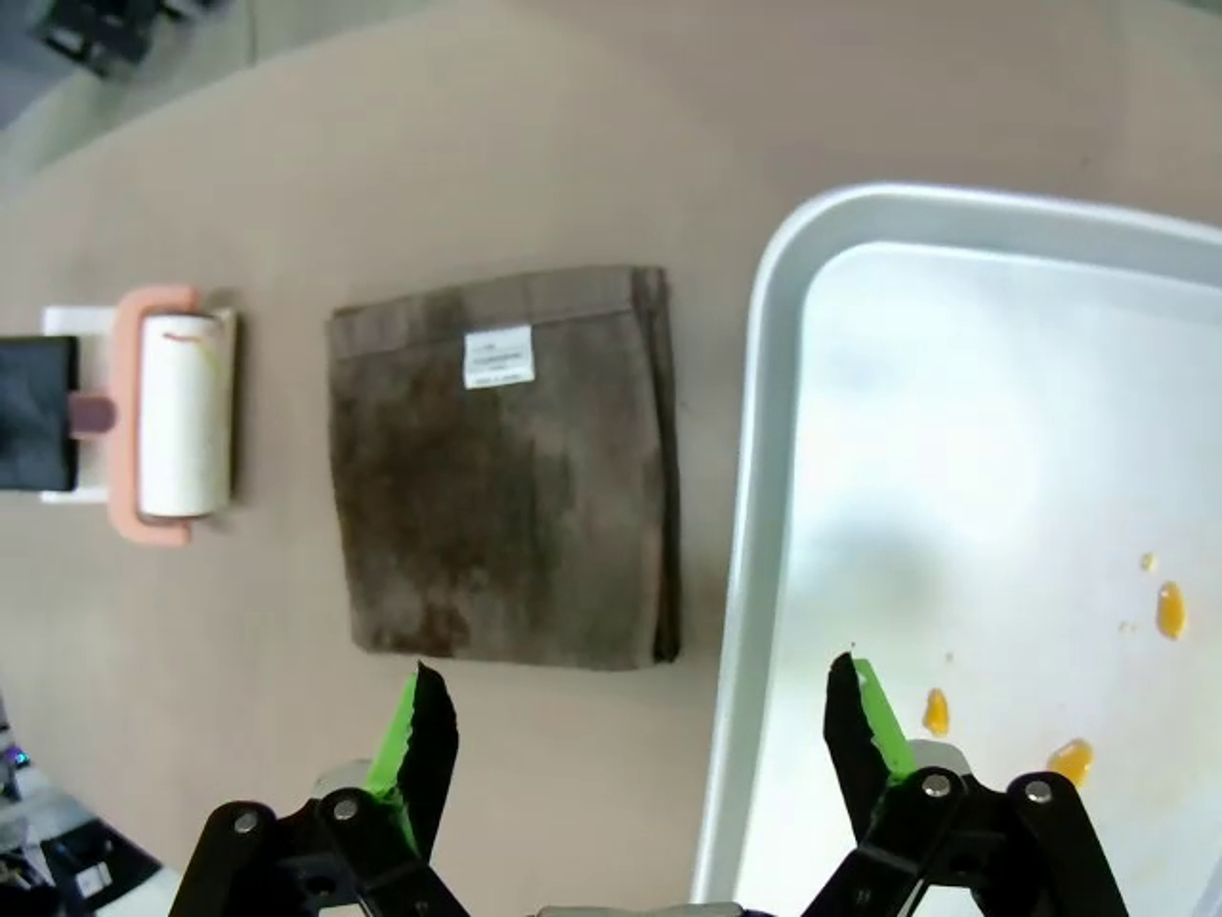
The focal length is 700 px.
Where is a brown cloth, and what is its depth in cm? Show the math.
Pixel: (506, 467)
Opposite edges: (496, 280), (513, 662)
Apparent span = sqrt((513 - 496)^2 + (662 - 280)^2) = 382 px
True span: about 16.2 cm
Distance = focal length * true span / apparent span = 700 * 16.2 / 382 = 29.7 cm
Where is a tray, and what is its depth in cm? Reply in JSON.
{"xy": [955, 478], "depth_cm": 23.9}
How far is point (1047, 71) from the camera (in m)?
0.214
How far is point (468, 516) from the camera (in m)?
0.294
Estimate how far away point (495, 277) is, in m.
0.295
